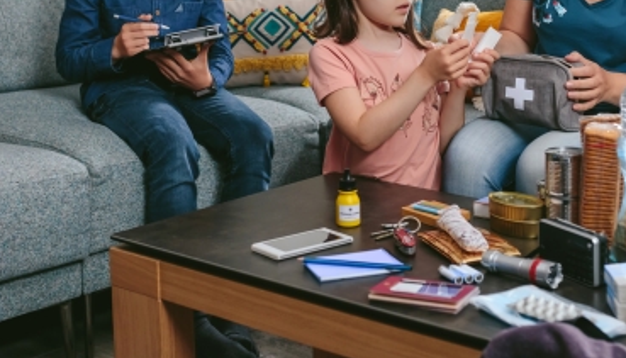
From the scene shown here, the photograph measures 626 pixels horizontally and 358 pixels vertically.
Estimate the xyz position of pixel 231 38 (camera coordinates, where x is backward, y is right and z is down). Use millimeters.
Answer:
(-2978, -214, -371)

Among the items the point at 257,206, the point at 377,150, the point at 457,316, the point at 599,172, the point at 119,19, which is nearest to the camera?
the point at 457,316

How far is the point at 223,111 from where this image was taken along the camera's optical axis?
98.5 inches

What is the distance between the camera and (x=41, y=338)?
250cm

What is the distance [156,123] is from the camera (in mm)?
2376

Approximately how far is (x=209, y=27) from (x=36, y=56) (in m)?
0.65

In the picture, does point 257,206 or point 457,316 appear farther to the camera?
point 257,206

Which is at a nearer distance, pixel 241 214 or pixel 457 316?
pixel 457 316

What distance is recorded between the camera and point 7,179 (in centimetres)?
215

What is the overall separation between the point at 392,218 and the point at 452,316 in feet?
1.38

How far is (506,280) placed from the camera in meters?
1.46

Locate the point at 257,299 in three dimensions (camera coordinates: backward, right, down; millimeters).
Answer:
(-1525, -75, 161)

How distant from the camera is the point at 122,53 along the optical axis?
2473 millimetres

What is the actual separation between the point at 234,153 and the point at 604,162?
3.47ft

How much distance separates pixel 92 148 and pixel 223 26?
0.52 meters

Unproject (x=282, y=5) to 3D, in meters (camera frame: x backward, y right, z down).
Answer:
(-3.01, -0.08, -0.46)

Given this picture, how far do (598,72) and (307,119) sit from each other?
782 mm

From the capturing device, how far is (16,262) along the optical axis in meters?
2.16

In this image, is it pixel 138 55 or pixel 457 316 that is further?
pixel 138 55

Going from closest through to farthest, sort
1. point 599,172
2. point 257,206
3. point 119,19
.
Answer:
point 599,172 < point 257,206 < point 119,19

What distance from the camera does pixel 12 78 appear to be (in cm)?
288

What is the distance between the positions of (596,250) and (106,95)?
1.44m

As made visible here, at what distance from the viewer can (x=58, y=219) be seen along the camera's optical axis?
222 cm
